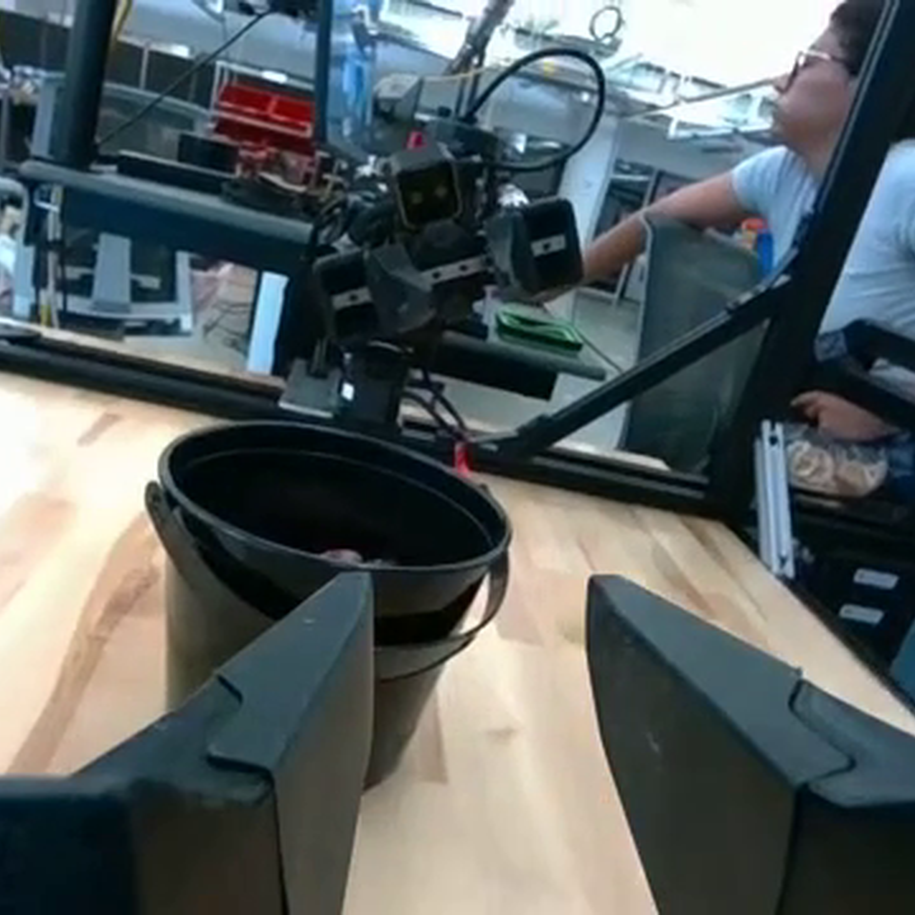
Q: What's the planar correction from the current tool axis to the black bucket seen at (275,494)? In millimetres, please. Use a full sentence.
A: In the end effector's frame, pointing the fingers straight at the black bucket seen at (275,494) calls for a shift of 76mm to the left and 95mm down.
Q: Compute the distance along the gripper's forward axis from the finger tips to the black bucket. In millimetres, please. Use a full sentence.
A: Depth-wise, along the approach, the black bucket lies in front of the fingers by 276mm.
